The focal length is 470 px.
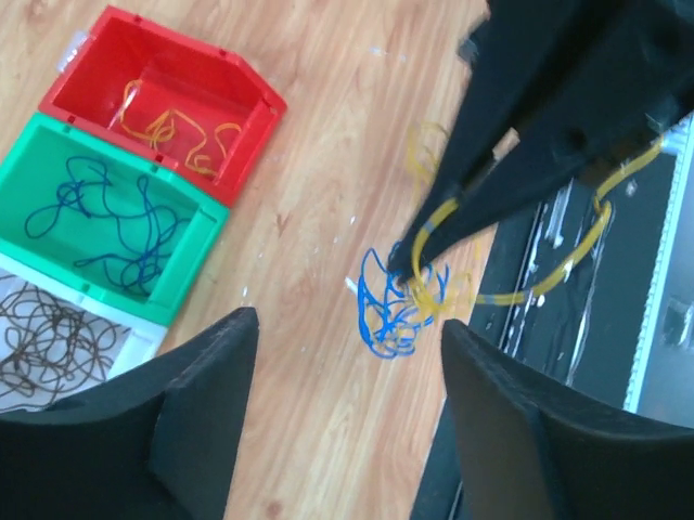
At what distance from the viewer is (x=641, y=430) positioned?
0.205 feet

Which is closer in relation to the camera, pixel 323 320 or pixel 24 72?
pixel 323 320

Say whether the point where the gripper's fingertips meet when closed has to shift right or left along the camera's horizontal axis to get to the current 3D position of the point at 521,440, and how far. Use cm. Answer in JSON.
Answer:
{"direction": "right", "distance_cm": 2.9}

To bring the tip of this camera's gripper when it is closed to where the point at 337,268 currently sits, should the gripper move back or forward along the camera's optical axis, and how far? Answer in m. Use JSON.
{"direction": "forward", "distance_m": 0.307}

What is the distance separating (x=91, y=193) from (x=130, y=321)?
0.157 m

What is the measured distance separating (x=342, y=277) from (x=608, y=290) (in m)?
0.256

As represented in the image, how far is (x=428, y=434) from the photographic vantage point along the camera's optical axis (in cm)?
42.2

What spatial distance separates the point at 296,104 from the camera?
0.493 metres

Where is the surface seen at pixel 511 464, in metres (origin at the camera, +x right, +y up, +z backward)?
(0.029, -0.036, -0.082)

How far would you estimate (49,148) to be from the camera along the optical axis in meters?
0.422

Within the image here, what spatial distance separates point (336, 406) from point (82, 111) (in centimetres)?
36.5

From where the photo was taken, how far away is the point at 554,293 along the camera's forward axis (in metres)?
0.446

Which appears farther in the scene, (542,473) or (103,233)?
(103,233)

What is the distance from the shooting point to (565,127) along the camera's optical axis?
0.126 meters

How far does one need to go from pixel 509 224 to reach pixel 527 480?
41.9 cm

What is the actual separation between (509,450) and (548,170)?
0.274 feet

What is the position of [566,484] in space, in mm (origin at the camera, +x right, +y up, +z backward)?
(30, -30, -62)

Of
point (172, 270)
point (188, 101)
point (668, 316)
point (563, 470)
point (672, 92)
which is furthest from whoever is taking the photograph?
point (188, 101)

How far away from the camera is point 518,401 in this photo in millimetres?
81

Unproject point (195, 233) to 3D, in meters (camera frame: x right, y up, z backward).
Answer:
(-0.136, 0.024, -0.421)

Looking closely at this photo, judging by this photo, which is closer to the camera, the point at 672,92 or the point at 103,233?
the point at 672,92

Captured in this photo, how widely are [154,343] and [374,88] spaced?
0.334m

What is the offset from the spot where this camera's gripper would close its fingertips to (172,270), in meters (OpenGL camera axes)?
(-0.153, 0.011, -0.262)

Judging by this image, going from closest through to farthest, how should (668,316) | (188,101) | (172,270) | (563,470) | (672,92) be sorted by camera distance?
(563,470) → (672,92) → (172,270) → (668,316) → (188,101)

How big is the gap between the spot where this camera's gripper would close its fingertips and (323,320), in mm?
299

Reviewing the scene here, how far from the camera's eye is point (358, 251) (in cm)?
45.9

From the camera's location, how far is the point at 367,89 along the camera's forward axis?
496 mm
